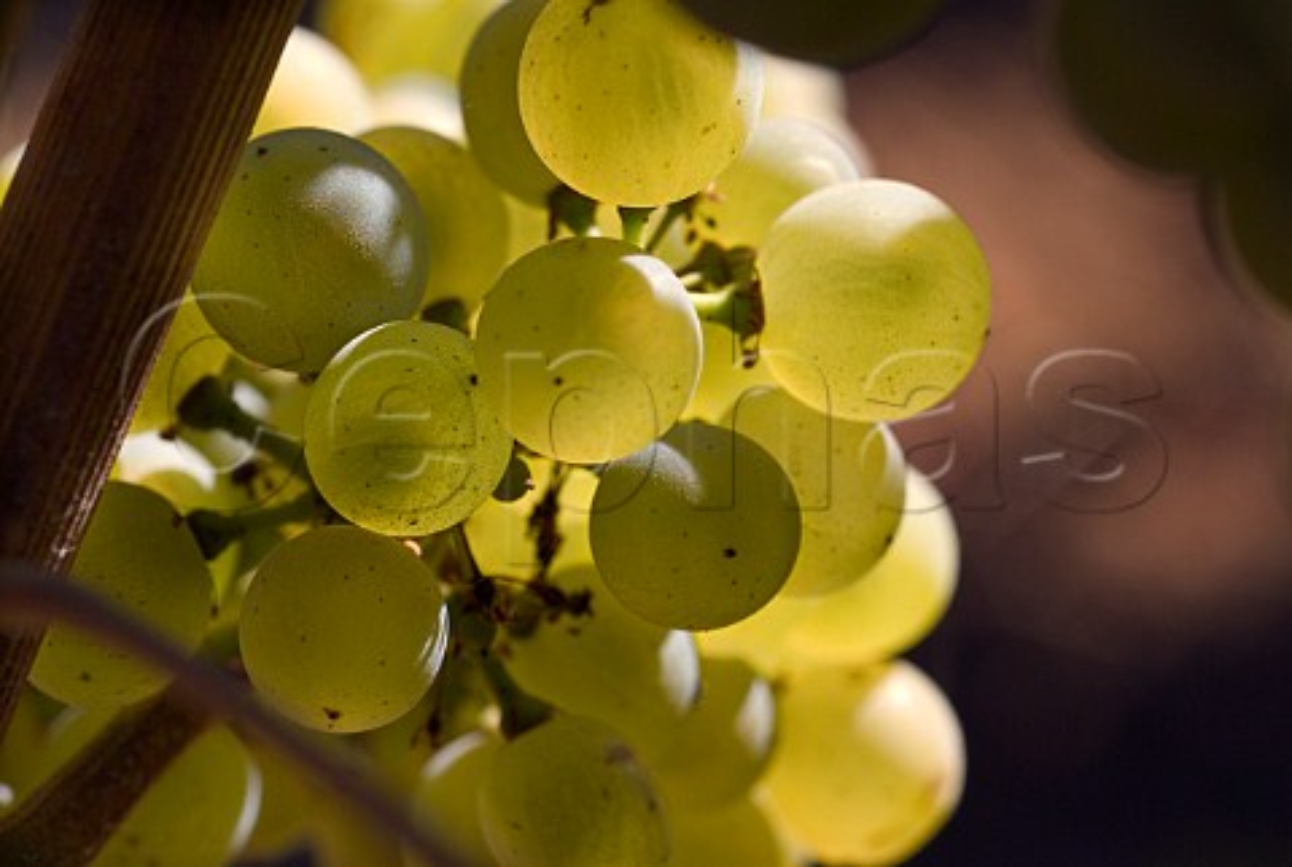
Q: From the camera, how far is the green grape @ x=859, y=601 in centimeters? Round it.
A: Around 19 centimetres.
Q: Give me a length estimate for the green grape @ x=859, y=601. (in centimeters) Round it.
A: Around 2 centimetres.
